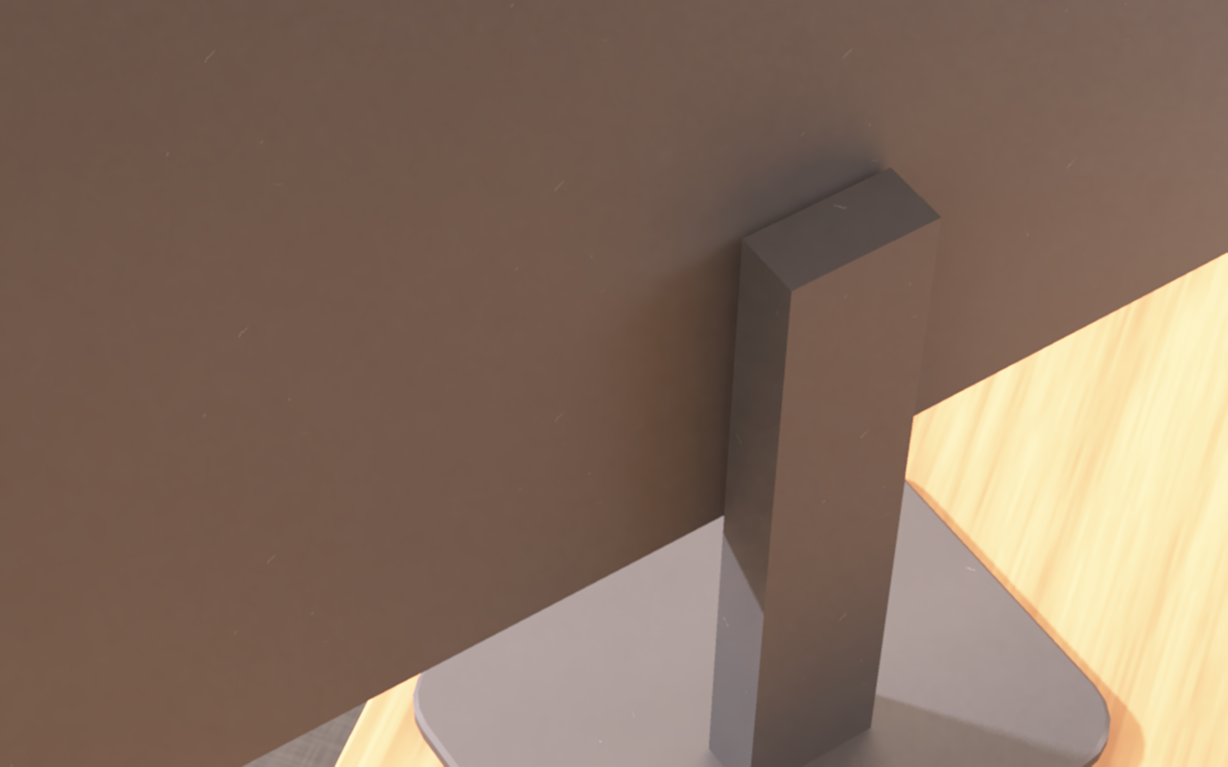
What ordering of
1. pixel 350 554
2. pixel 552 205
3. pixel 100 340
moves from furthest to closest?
pixel 350 554
pixel 552 205
pixel 100 340

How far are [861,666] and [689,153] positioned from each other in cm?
27.9

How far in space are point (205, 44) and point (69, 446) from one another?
0.126m

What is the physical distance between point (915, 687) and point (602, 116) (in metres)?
0.369

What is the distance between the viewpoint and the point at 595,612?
1130mm

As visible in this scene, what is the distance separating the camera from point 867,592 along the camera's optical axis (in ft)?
3.364

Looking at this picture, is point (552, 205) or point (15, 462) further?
point (552, 205)

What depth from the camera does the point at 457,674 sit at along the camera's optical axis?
1.111 meters

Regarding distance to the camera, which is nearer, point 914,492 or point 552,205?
point 552,205

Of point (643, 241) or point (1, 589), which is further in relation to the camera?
point (643, 241)

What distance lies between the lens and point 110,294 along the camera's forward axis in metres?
0.746

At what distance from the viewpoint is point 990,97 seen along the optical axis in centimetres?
91.5

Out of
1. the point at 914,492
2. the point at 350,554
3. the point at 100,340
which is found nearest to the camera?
the point at 100,340

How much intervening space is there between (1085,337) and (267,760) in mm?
776

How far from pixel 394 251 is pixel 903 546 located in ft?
1.327

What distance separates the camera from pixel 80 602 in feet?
2.697

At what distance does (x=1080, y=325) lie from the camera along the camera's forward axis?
104.4 cm

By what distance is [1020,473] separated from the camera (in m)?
1.190

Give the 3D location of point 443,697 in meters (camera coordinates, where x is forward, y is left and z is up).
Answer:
(1.104, 0.063, -0.116)

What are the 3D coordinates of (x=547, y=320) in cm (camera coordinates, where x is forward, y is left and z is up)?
(86.0, 1.9, 1.8)

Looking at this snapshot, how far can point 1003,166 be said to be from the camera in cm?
94.6

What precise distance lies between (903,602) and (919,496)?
2.09 inches

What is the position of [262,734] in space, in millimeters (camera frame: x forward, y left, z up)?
(918, 108, -108)
